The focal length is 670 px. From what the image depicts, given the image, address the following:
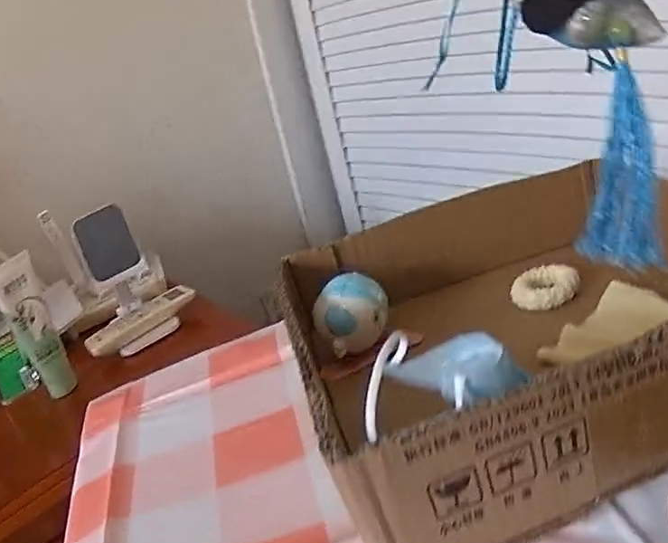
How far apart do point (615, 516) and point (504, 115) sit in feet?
1.92

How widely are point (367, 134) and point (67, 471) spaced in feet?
2.16

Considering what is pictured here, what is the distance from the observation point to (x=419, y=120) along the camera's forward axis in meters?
0.90

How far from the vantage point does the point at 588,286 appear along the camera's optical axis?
420mm

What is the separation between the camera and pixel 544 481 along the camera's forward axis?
25.2 cm

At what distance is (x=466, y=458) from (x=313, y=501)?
122mm

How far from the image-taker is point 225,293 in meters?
1.09

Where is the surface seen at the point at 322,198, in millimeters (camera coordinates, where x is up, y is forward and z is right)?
(122, 1130, -22)

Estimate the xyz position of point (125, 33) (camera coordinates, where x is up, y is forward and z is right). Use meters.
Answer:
(0.357, 0.921, -0.316)

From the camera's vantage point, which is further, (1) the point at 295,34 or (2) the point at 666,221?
(1) the point at 295,34

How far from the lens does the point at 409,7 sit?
0.82 m

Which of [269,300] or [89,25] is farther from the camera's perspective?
[269,300]

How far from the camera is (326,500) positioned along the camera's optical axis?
33.0 cm

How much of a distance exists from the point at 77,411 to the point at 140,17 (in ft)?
1.93

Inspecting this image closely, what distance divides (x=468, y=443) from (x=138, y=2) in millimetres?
901

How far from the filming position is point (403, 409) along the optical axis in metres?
0.36

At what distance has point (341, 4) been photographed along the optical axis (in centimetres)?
93.1

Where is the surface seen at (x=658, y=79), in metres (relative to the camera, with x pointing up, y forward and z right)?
(0.195, 0.569, 0.293)

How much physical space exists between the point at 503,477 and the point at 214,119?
0.88 meters

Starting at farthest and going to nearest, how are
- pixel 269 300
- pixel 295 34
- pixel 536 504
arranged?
pixel 269 300 → pixel 295 34 → pixel 536 504

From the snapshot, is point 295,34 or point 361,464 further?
point 295,34

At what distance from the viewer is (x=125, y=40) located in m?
0.92

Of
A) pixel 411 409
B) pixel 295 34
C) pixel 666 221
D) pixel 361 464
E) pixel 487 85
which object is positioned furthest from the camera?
pixel 295 34
